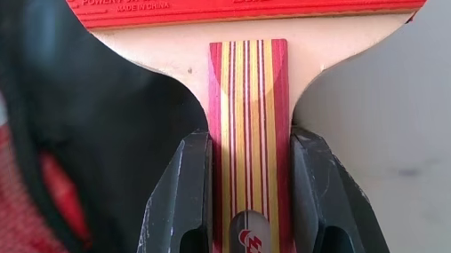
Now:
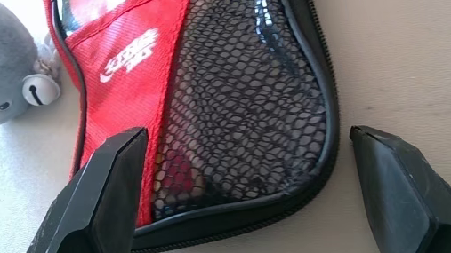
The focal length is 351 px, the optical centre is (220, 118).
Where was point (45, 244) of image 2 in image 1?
on the gripper
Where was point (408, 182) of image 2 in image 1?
on the gripper
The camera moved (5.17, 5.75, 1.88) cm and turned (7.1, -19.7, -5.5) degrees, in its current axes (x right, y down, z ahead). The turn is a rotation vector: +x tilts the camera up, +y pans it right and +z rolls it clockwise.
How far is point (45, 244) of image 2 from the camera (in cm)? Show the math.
Same point in image 1: it moves with the camera, so can't triangulate
Depth by eye ~ 7.1 cm
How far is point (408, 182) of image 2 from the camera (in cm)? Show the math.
Same point in image 1: it moves with the camera, so can't triangulate
Depth by eye ~ 8.5 cm
